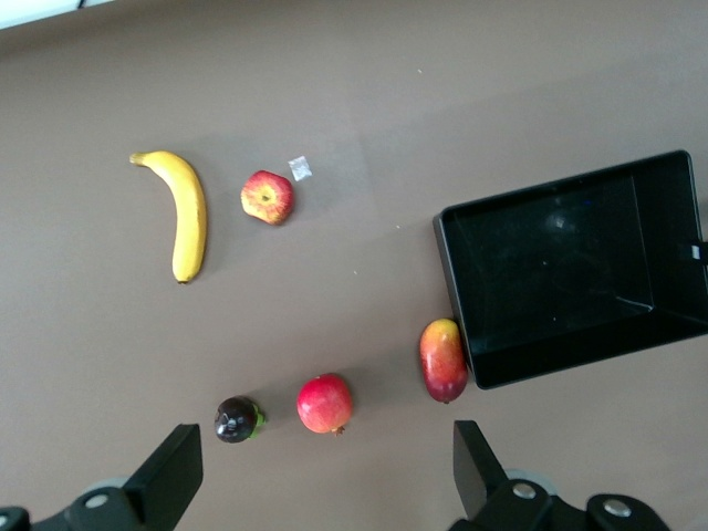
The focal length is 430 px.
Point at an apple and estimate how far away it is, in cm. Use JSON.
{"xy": [266, 196], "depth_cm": 55.9}
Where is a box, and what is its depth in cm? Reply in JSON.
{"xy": [576, 356], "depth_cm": 56.4}
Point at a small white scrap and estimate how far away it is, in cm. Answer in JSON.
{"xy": [300, 167], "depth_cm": 60.8}
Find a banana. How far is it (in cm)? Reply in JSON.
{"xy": [189, 212], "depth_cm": 58.4}
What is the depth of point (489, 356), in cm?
62.3
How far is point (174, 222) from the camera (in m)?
0.614
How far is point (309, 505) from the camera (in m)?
0.671
